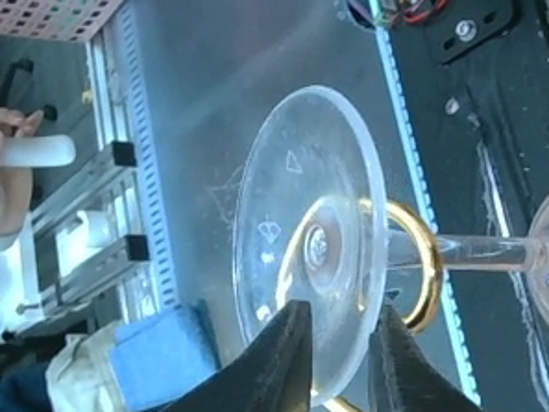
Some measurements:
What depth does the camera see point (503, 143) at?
0.45 metres
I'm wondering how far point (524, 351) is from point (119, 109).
0.59 metres
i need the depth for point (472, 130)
0.47 metres
